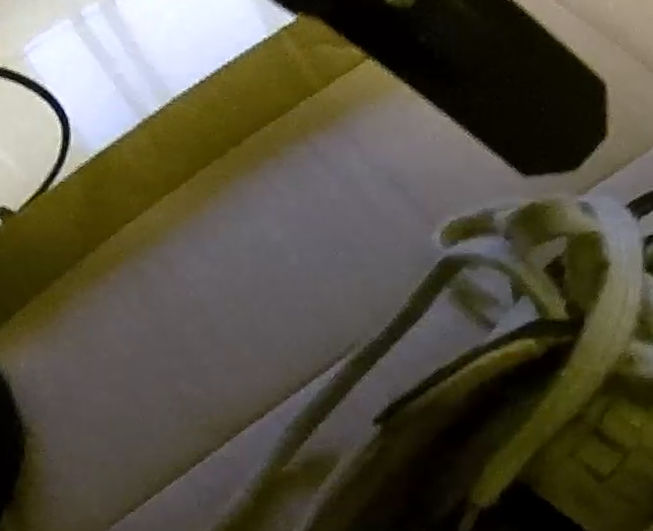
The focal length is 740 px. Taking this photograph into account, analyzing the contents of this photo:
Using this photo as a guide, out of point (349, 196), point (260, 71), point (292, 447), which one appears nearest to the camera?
point (292, 447)

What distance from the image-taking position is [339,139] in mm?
307

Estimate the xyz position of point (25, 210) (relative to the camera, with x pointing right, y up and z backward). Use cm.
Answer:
(-14.5, 2.9, -33.2)

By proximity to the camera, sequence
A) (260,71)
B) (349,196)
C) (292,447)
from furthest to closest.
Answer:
(260,71) → (349,196) → (292,447)

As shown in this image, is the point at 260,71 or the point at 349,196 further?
the point at 260,71

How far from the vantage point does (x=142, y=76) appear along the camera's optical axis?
38.2cm

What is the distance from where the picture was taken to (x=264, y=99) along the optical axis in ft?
1.082

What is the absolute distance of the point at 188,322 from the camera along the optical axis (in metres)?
0.280

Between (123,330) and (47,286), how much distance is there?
53mm

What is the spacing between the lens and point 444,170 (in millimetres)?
282

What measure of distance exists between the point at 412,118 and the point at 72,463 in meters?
0.192

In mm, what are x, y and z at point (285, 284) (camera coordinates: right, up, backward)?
(-16, -7, -275)

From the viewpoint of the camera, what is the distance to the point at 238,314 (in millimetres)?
274

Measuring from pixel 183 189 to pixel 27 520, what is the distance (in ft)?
0.497

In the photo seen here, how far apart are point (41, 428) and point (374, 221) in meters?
0.154

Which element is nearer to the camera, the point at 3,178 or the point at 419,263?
the point at 419,263

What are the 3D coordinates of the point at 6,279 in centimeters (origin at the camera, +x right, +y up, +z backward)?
(-14.9, -0.3, -31.8)

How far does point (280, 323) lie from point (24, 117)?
238 millimetres

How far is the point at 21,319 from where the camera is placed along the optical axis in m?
0.309

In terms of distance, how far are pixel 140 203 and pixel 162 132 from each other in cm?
3.6

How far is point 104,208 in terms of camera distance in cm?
32.4

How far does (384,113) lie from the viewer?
0.309 m
